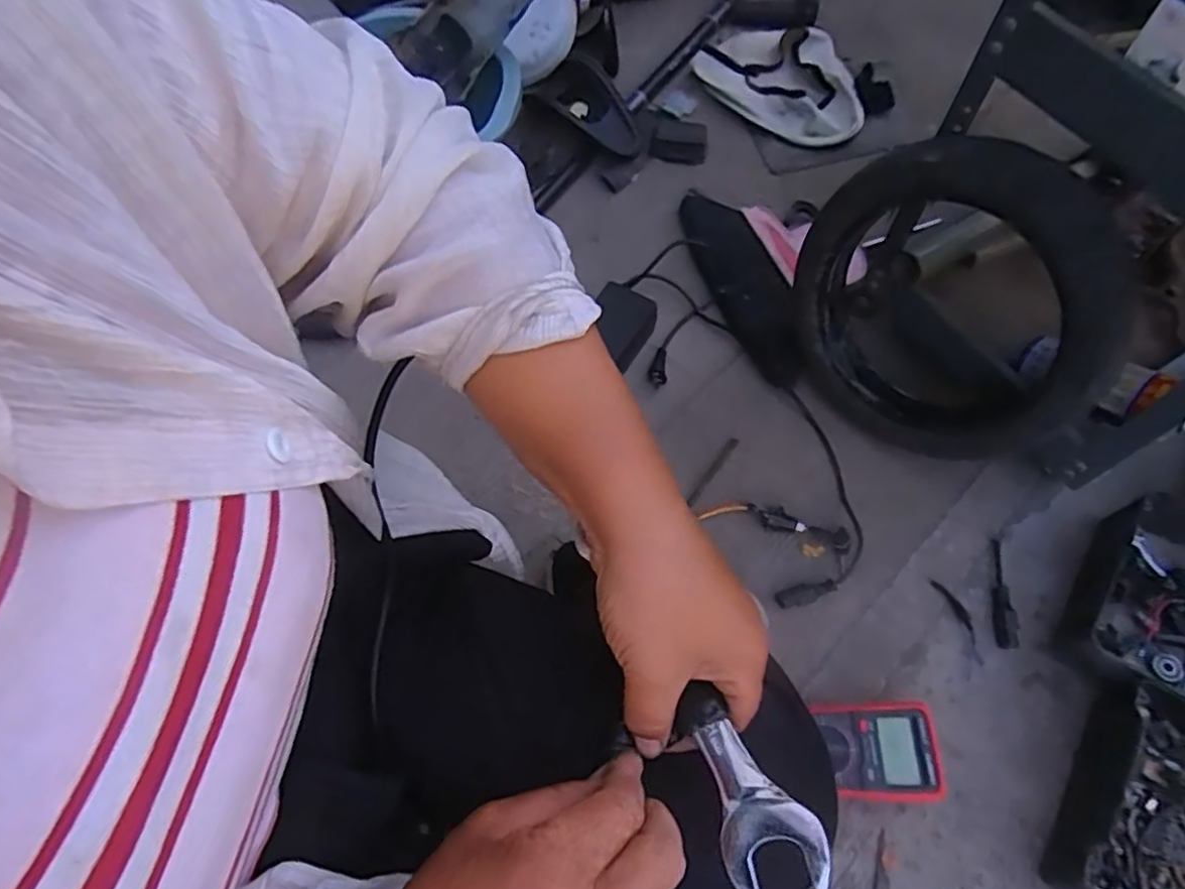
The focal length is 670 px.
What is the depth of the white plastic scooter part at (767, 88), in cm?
111.7
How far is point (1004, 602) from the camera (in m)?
0.77
